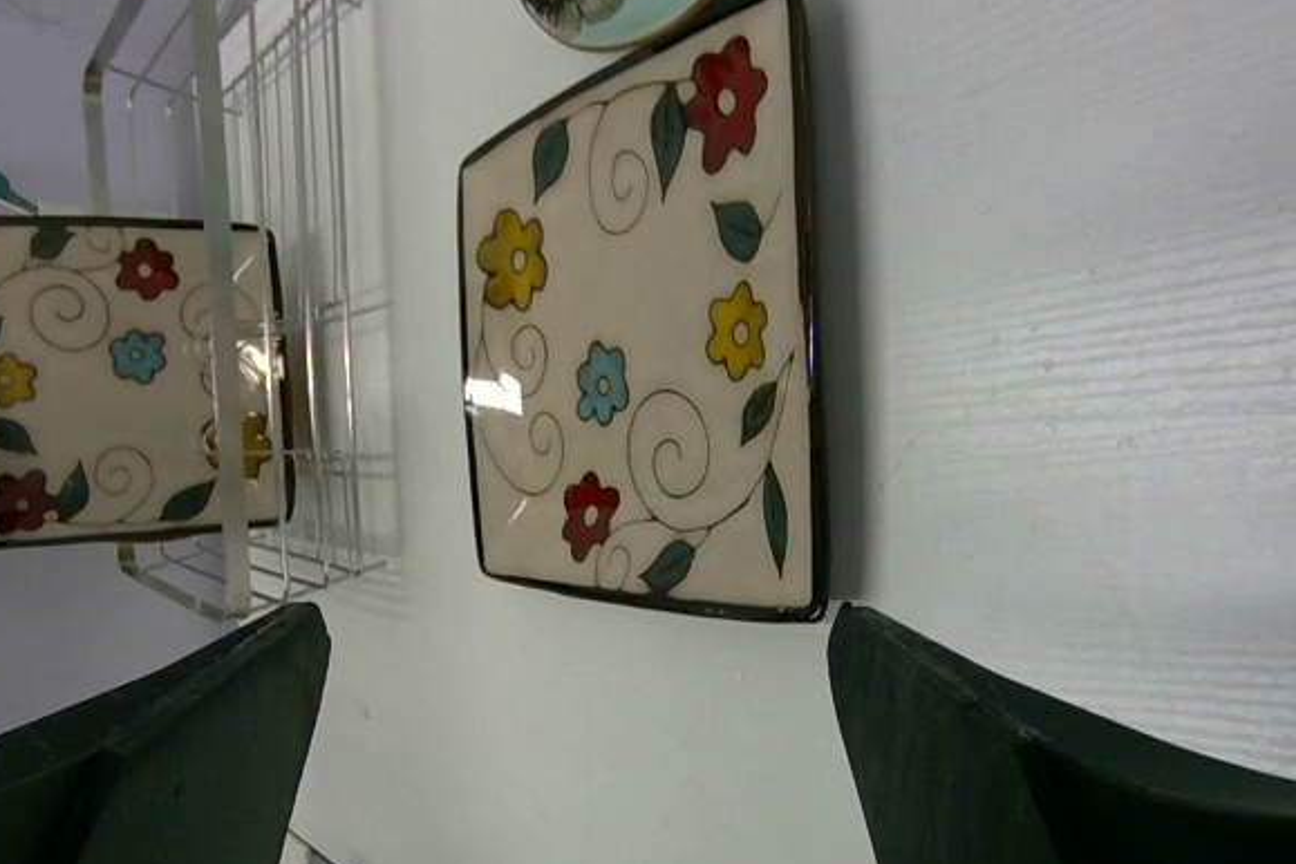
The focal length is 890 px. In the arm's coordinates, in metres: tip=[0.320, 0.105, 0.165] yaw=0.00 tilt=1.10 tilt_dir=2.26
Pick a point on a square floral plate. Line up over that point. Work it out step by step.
Square floral plate: pixel (641, 323)
Spot straight below the gripper: (1027, 537)
Offset right in the image ≈ -0.147 m
Offset up in the image ≈ 0.071 m
Image right, in the arm's axes = (cos(yaw), sin(yaw)) = (cos(0.00), sin(0.00)) = (1.000, 0.000)
Image up, in the arm's axes = (-sin(yaw), cos(yaw)) = (0.000, 1.000)
Move = offset right × image right + offset up × image up = -0.147 × (1.000, 0.000) + 0.071 × (0.000, 1.000) = (-0.147, 0.071) m
Goal = tip + move = (0.320, 0.105) + (-0.147, 0.071) = (0.173, 0.176) m
Distance to move = √((-0.147)² + 0.071²) = 0.163 m
Already lined up (within 0.02 m)? 0.163 ≥ 0.02, so no
